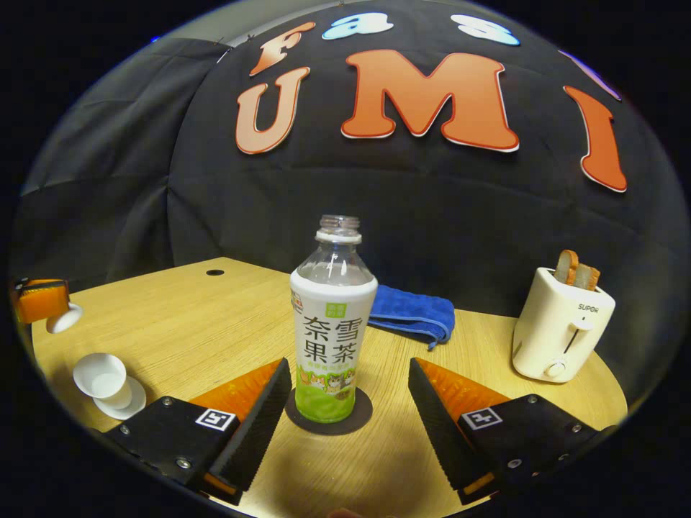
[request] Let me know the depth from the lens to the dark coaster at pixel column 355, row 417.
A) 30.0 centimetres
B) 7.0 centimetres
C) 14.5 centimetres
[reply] C
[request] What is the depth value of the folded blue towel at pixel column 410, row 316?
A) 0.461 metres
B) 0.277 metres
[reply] B
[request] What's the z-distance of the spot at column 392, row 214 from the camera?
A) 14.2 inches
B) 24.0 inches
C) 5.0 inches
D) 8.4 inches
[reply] A
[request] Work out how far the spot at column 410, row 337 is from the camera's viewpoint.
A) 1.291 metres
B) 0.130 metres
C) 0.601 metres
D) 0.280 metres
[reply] D
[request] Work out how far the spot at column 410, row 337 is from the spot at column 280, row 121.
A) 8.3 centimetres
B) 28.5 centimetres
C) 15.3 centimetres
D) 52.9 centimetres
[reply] D
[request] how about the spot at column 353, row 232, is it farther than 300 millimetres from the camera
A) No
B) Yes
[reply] A
